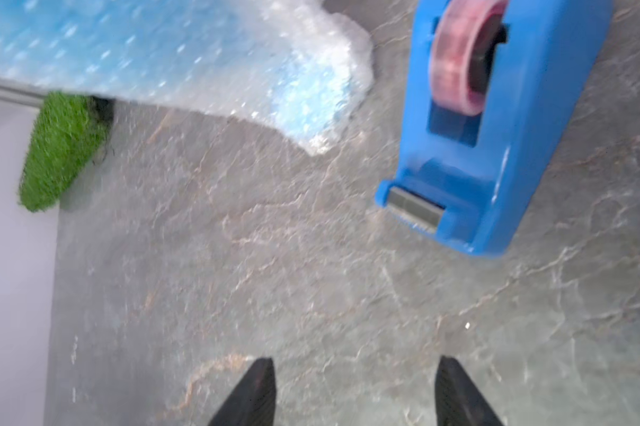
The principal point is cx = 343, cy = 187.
What is the camera-relative position of the blue tape dispenser, in cm, with the axes x right, y down, z forward? Answer: (5.3, -5.2, 11.4)
